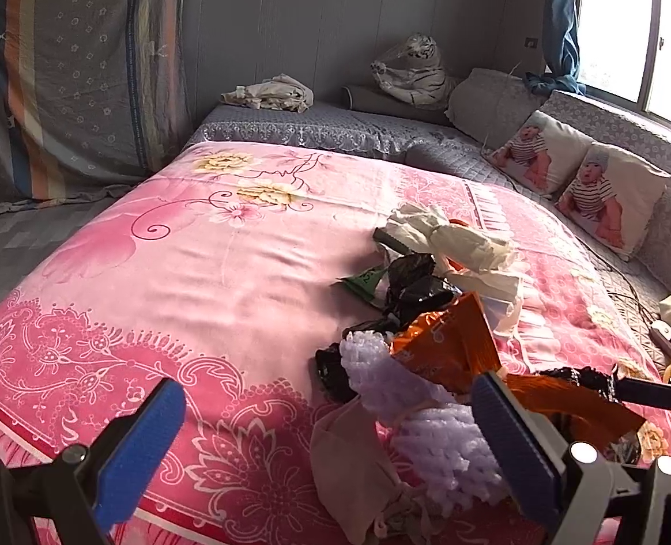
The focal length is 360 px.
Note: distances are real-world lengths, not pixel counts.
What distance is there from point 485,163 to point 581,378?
1449 mm

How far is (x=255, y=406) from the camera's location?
0.21 m

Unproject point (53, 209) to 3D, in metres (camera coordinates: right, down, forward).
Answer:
(-1.633, -0.375, 1.559)

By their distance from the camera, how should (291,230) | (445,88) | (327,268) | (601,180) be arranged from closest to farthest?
(327,268) → (291,230) → (601,180) → (445,88)

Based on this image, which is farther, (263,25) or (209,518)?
(263,25)

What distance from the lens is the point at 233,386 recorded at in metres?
0.22

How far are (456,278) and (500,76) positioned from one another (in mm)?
2173

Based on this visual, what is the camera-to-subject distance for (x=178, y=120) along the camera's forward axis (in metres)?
1.74

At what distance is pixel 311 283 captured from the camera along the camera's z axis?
33.2 centimetres

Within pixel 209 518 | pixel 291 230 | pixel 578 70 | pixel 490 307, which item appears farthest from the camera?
pixel 578 70

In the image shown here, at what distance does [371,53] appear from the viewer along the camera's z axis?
2.07m

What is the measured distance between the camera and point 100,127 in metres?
1.55

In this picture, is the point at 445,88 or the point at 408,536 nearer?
the point at 408,536

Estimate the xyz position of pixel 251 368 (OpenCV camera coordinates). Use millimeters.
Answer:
(-59, 68, 238)

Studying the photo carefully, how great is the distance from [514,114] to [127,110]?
212.2 cm

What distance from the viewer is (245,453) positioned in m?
0.18

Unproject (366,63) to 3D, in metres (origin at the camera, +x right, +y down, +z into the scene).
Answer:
(0.220, -1.424, 2.105)

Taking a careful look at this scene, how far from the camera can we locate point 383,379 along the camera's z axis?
0.571 ft

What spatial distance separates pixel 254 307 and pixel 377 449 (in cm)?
16.5

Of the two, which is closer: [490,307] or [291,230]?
[490,307]

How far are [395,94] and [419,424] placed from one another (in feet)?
7.52

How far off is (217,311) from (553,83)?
202.4 centimetres

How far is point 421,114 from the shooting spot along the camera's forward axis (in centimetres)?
212.9
